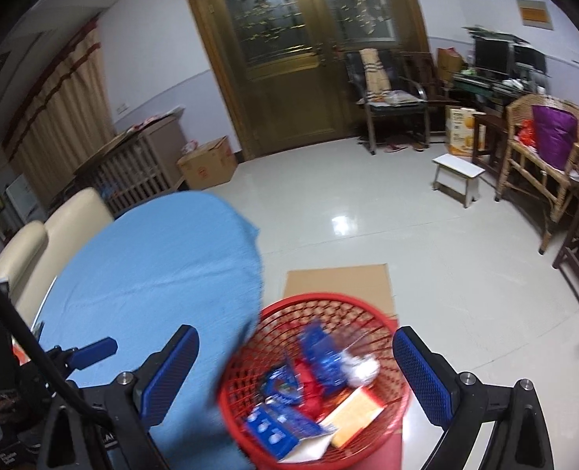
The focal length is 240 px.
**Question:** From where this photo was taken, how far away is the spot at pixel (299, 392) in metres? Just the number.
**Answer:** 0.26

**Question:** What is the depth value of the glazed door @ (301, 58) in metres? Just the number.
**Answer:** 1.93

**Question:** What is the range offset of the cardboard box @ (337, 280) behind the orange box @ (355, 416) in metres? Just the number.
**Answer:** 0.27

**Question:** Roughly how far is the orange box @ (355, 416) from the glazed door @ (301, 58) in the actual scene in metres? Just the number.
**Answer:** 2.62

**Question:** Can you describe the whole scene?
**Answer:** The view is tilted and looks across a room with a shiny pale floor, where a red basket holding colourful packets sits in front of a flat piece of cardboard. A blue-covered surface is on the left, with a cardboard box and curtains beyond it, and a wooden double door with glass panels stands at the back. Chairs, a small white-topped stool and a cluttered desk are on the right, and the black and blue jaws of a gripper reach in from the bottom.

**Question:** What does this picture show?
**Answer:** A gripper with blue-padded jaws is held above a red lattice basket of packets and wrappers, beside a blue-covered surface in a room with a pale tiled floor.

